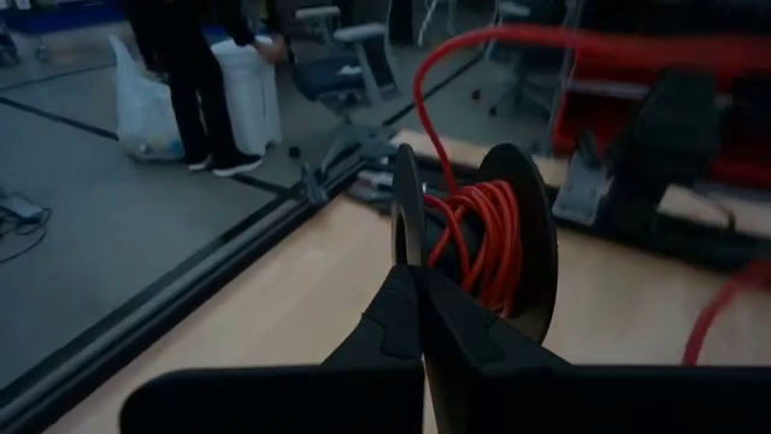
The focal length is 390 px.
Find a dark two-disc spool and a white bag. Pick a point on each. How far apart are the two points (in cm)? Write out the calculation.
Dark two-disc spool: pixel (418, 223), depth ~ 11.1 cm
White bag: pixel (247, 71), depth ~ 211.8 cm
Gap in the image plane ~ 112.3 cm
Depth gap = 211.8 - 11.1 = 200.7 cm
Distance = sqrt(gap in the image plane**2 + depth gap**2) = sqrt(112.3**2 + 200.7**2) = 230.0 cm
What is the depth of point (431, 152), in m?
0.654
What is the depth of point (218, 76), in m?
2.057
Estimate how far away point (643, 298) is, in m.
0.399
